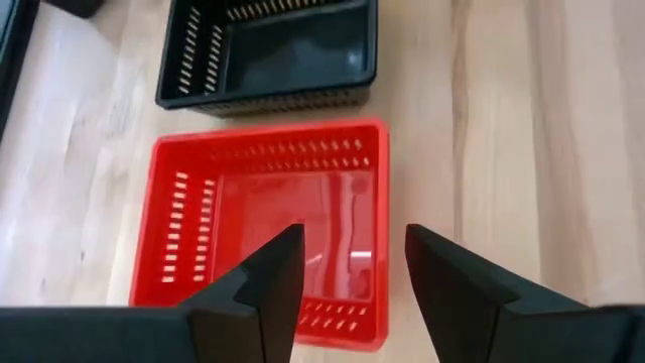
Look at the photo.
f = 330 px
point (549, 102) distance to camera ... 20.2 centimeters
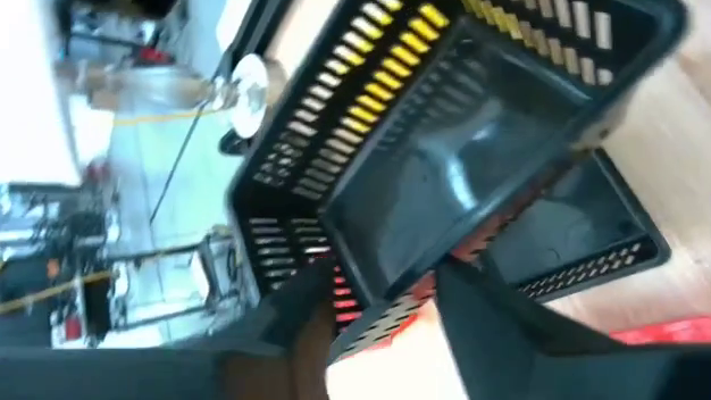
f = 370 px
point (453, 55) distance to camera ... 17.8 centimeters
